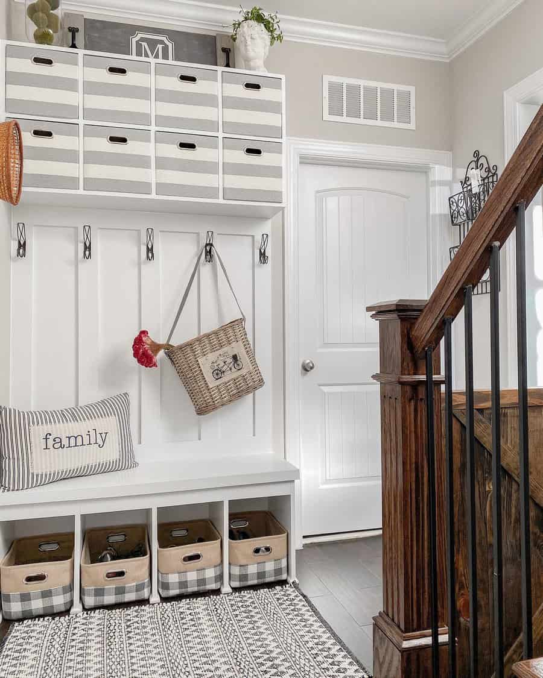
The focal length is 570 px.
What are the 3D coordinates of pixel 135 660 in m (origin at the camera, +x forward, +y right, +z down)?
(1.91, -0.45, 1.07)

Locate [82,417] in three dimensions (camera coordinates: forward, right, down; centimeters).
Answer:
(245, -80, 34)

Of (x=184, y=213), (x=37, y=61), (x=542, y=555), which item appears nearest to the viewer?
(x=542, y=555)

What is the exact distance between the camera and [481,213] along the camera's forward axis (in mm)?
1040

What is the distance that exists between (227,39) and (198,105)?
49 cm

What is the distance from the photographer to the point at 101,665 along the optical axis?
6.19ft

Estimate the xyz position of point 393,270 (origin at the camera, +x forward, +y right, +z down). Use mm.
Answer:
(3221, 685, -382)

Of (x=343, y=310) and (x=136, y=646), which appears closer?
(x=136, y=646)

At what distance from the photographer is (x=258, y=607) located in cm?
229

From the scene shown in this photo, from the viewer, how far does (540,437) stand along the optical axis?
150cm

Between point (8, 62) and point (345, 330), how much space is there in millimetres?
1991

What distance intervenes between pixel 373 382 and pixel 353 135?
4.45 feet

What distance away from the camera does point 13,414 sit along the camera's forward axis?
7.64 ft

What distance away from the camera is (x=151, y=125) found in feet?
8.17

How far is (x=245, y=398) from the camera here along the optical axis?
2.90 meters

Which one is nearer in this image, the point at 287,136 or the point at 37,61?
the point at 37,61

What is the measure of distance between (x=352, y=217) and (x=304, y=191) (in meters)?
0.31

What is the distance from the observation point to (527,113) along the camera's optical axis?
275 centimetres

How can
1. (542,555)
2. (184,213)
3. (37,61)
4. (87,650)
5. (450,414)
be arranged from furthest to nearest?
(184,213) > (37,61) > (87,650) > (542,555) > (450,414)

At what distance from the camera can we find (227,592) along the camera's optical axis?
242 centimetres

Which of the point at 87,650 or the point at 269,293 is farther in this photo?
the point at 269,293

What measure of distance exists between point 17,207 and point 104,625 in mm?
1814

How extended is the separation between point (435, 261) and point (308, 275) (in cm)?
76
